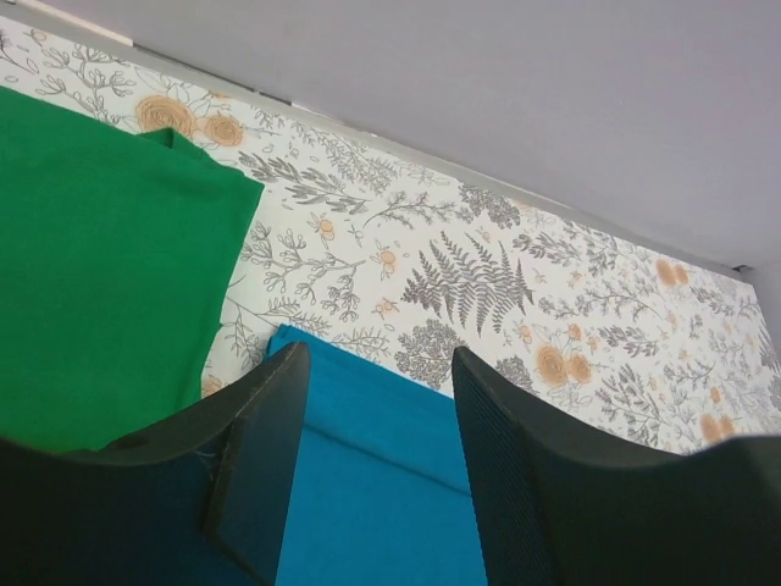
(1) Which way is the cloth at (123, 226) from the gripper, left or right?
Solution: Measured against the claw, the cloth at (123, 226) lies left.
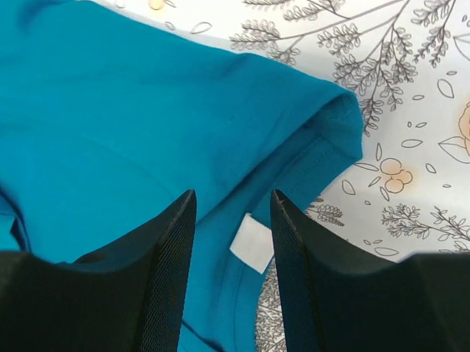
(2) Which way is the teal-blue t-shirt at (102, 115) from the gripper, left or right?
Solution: Measured against the claw, the teal-blue t-shirt at (102, 115) lies left.
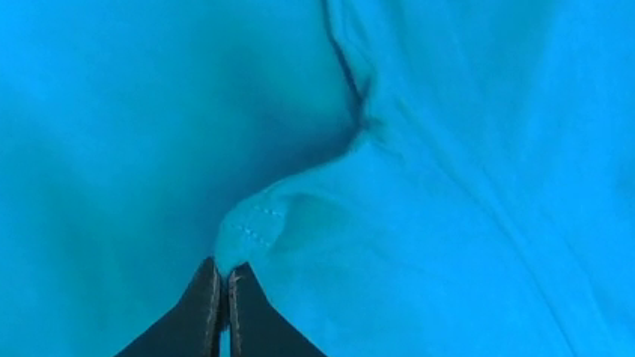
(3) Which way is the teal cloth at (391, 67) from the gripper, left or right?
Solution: Measured against the claw, the teal cloth at (391, 67) lies right.
